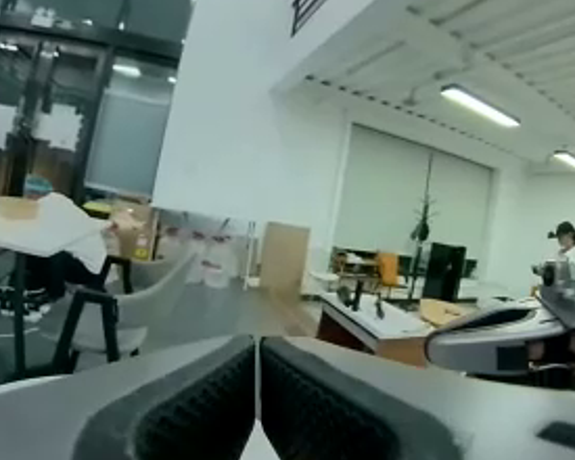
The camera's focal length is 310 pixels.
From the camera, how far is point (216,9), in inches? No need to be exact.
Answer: 131 inches
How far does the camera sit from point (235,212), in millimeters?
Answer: 3870 millimeters
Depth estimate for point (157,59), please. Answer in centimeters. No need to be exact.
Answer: 350 centimeters
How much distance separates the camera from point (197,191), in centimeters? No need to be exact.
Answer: 364 centimeters
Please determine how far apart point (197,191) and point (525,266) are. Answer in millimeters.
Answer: 6288 millimeters
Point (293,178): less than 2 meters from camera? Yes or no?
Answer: no
